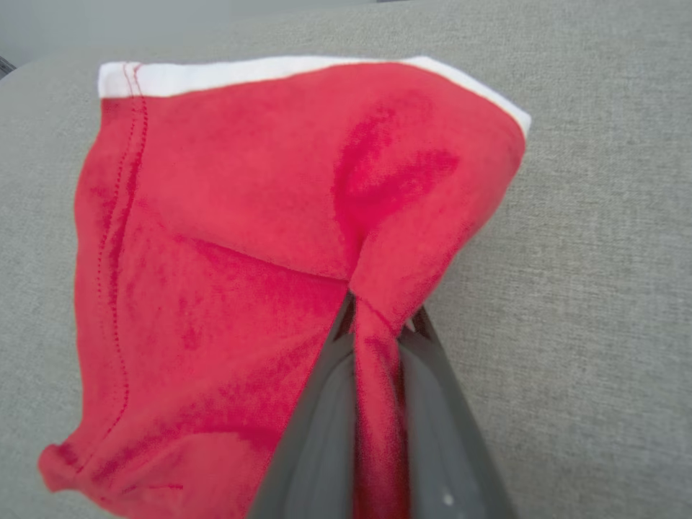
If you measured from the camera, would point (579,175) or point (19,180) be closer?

Point (579,175) is nearer.

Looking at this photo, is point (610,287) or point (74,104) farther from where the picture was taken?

It's point (74,104).

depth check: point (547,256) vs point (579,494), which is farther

Point (547,256) sits farther back.

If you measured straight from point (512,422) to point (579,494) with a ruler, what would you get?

Around 2.8 cm.

